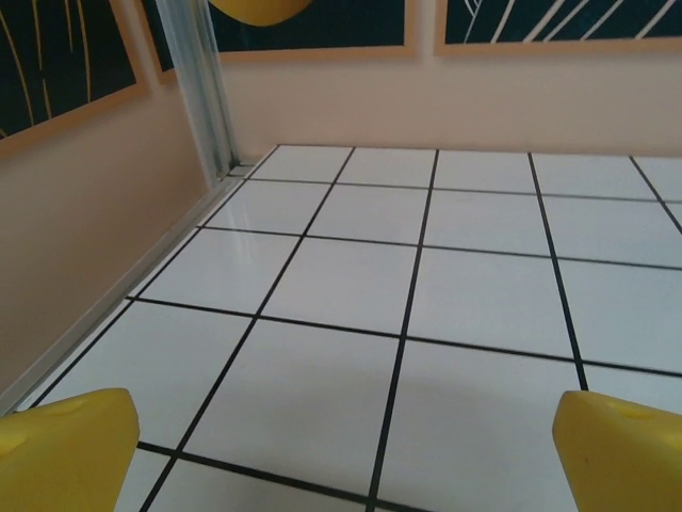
depth check: the spot at column 432, row 337 vs the spot at column 548, row 174, which is farther
Reply in plain English. The spot at column 548, row 174.
is the spot at column 378, row 383 behind the spot at column 255, row 288 depth-wise
True or false? false
So how far away from us is the spot at column 245, row 301 in this picture, in centimeters? Reply in plain English. Close to 30.1 cm.
How far from the camera would you say the spot at column 500, row 105 is, in centimeters? Reply in plain English. Roughly 45.2 cm from the viewpoint.
Estimate the camera's range to the spot at column 184, row 125. Report lengths in centimeters. Reply in plain English. About 49.5 cm from the camera.
How far apart are the spot at column 500, row 105 and the spot at column 255, row 288 in real space, point to point, in centimeters? Reply in plain English. My estimate is 33.2 cm.
Find the real distance, not the image one, between the spot at column 432, row 337 and the spot at column 378, row 383. Report lengths in centimeters. Reply in plain English. roughly 4.8 cm
